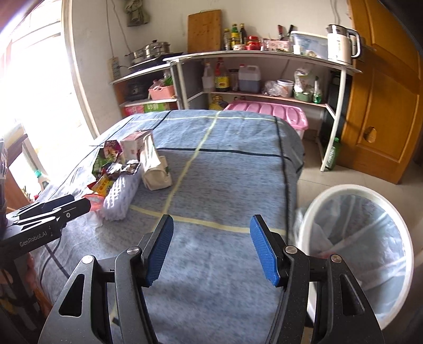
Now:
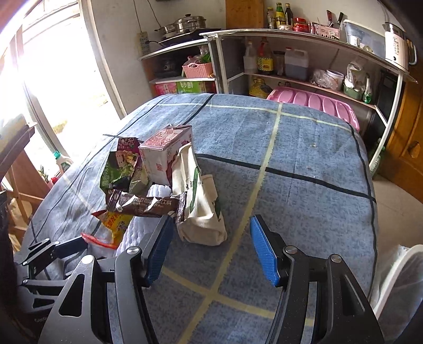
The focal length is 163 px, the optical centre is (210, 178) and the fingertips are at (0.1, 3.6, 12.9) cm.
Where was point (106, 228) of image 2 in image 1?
[96, 196]
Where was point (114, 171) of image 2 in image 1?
[102, 160]
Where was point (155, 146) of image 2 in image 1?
[130, 139]
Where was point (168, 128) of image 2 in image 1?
[137, 131]
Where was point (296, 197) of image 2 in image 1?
[217, 160]
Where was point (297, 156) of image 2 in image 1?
[222, 140]
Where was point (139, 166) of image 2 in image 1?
[119, 156]
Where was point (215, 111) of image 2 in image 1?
[171, 122]
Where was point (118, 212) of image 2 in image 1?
[107, 177]
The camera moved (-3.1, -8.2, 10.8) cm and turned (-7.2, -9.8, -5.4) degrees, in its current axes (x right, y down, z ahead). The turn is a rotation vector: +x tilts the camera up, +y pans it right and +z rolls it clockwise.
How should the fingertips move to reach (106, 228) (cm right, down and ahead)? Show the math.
Same point in image 1: (96, 196)
Lens distortion: too large to triangulate
Estimated depth: about 17.4 cm
Right of the camera: about -13.5 cm
Down from the camera: about 6.6 cm
From the fingertips = (right, down, depth) - fingertips = (-13.5, 6.6, 17.4) - (0.1, 3.6, 12.9) = (-13.6, 3.0, 4.5) cm
Is that point where the fingertips would close? no
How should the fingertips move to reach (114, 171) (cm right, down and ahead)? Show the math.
Same point in image 1: (102, 160)
Lens distortion: too large to triangulate
Estimated depth: about 20.4 cm
Right of the camera: about -13.7 cm
Down from the camera: about -1.0 cm
From the fingertips = (right, down, depth) - fingertips = (-13.7, -1.0, 20.4) - (0.1, 3.6, 12.9) = (-13.8, -4.6, 7.5) cm
Is that point where the fingertips would close? no
